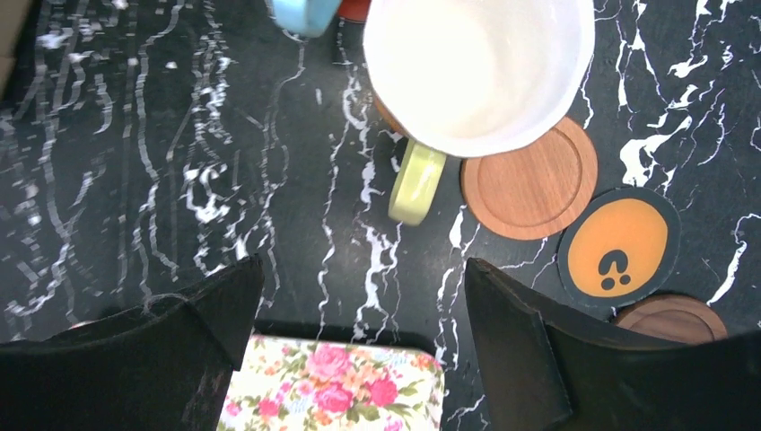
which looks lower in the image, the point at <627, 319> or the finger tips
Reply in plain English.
The point at <627, 319> is lower in the image.

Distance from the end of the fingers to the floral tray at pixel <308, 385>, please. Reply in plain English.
The gap between the jaw tips and the floral tray at pixel <308, 385> is about 20.6 cm.

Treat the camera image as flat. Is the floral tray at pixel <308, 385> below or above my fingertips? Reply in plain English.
The floral tray at pixel <308, 385> appears below the fingertips in the camera image.

